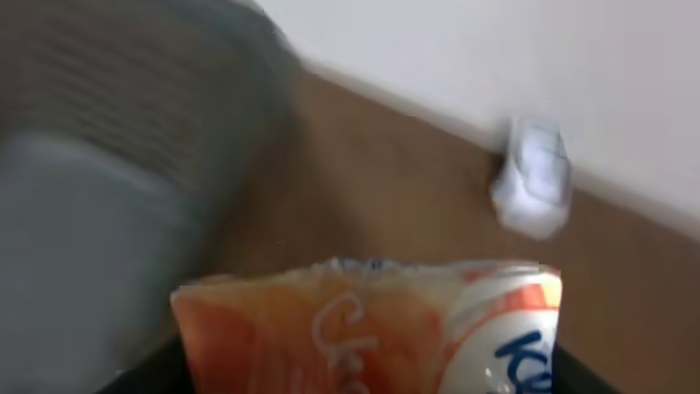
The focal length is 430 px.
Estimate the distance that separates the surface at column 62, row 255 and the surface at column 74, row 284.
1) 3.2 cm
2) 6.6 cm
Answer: 1
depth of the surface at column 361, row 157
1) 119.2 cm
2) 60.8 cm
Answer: 2
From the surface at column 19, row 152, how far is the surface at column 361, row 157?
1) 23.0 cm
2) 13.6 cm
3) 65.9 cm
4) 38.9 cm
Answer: 4
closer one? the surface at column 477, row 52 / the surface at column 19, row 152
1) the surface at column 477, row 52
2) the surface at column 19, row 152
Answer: 2
